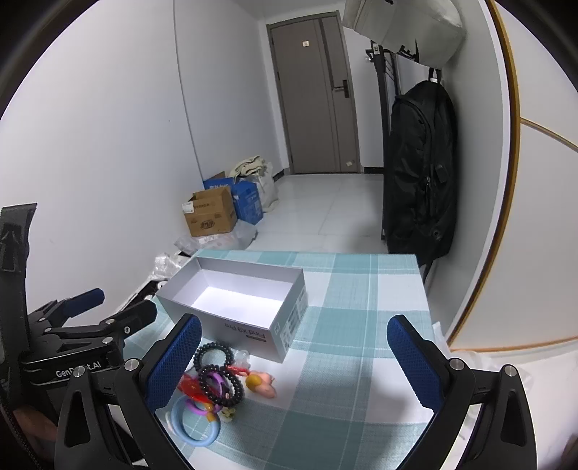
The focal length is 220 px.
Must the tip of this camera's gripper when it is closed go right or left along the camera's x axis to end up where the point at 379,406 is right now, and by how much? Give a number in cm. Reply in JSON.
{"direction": "right", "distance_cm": 7.8}

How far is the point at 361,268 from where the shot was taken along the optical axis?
0.347 m

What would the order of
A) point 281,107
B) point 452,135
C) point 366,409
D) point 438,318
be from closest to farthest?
point 366,409 < point 452,135 < point 438,318 < point 281,107

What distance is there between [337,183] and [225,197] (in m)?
1.303

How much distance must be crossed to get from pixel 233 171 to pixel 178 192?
0.491m

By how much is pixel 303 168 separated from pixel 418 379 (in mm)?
2706

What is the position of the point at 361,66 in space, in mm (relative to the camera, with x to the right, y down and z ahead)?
(682, -1919, 1647)

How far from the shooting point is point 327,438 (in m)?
0.146

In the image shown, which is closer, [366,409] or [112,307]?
[366,409]

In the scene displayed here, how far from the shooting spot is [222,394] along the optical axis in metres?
0.183

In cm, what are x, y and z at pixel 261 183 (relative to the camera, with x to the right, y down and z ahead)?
(-24.8, -48.8, 155.9)

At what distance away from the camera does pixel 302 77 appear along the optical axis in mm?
1911

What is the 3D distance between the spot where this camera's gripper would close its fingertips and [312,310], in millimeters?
170

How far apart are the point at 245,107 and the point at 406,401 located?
218.8 centimetres

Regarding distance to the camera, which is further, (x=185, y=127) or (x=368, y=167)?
(x=368, y=167)

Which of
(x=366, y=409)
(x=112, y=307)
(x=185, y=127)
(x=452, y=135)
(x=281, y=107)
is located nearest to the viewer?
(x=366, y=409)

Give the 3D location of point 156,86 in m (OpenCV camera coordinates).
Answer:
(-0.782, -0.927, 0.807)

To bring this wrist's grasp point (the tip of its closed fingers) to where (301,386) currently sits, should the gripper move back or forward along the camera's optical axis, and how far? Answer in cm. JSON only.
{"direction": "forward", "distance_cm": 7.0}

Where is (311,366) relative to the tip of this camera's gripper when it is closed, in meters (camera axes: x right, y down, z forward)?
(0.016, 0.089, 0.089)

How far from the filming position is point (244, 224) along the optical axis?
1.341 meters

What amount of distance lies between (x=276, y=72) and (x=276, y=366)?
2.755 m

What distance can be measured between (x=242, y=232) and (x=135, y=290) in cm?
70.0

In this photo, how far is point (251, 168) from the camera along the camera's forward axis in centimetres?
144.9

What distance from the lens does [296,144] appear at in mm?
2422

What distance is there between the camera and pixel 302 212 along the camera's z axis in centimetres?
163.4

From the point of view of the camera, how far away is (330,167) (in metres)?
2.454

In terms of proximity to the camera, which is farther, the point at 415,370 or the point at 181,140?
the point at 181,140
